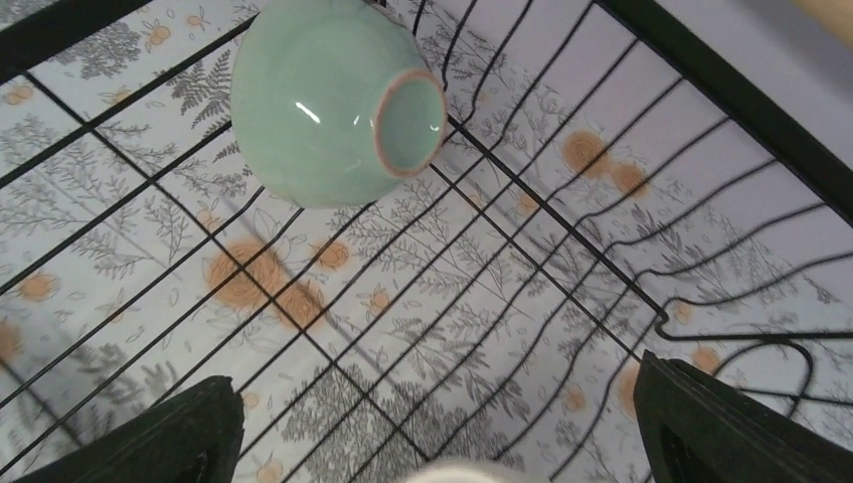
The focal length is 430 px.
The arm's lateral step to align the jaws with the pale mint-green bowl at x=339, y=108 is 46 mm left.
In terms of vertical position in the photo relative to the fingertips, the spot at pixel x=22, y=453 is further down.
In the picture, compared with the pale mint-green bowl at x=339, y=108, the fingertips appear lower.
